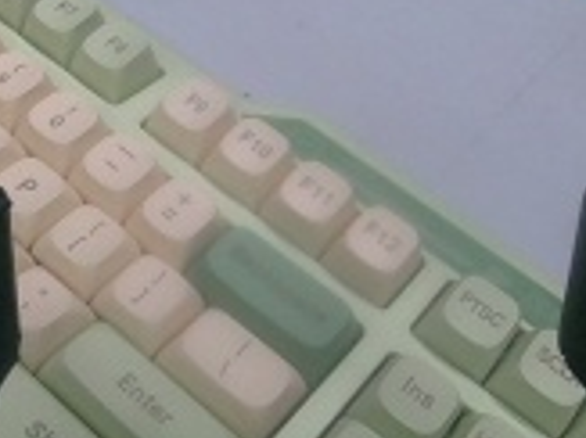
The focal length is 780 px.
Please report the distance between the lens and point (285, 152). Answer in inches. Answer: 7.4 inches
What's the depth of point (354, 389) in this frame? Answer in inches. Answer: 6.5 inches
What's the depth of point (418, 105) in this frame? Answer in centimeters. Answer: 28.5 centimeters
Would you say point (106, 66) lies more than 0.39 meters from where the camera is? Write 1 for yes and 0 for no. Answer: 0
